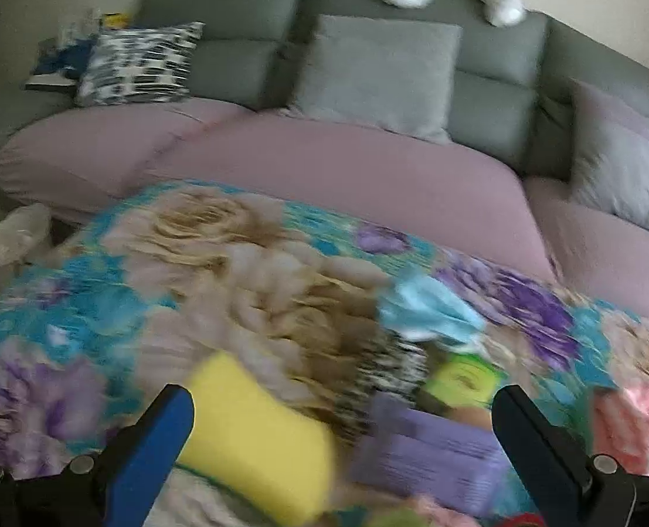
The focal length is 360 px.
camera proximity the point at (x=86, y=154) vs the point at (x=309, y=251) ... The point at (x=309, y=251).
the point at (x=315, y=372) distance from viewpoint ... 26.8cm.
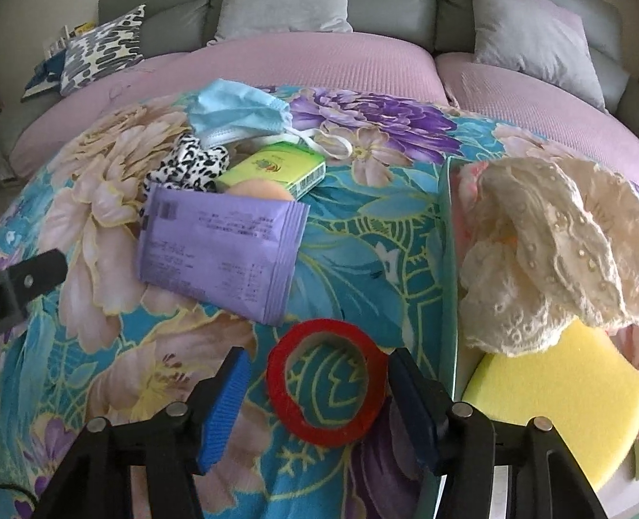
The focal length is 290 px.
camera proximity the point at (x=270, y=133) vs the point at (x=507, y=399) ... The point at (x=507, y=399).
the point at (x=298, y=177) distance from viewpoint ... 18.4cm.
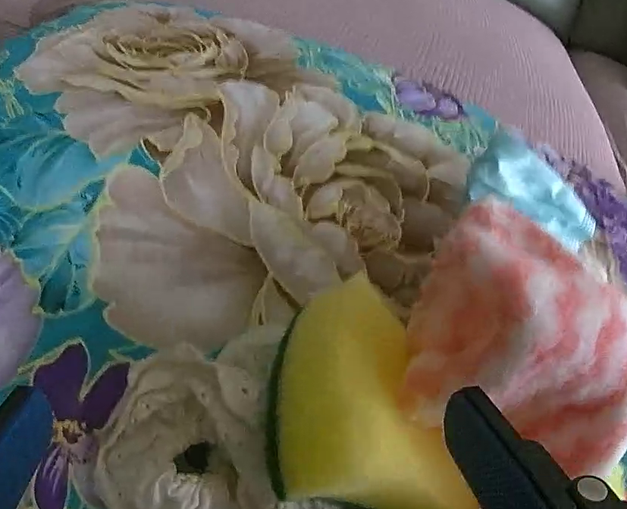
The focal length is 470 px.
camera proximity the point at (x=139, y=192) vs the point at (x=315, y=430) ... The point at (x=315, y=430).
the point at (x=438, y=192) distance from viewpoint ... 30.2cm.
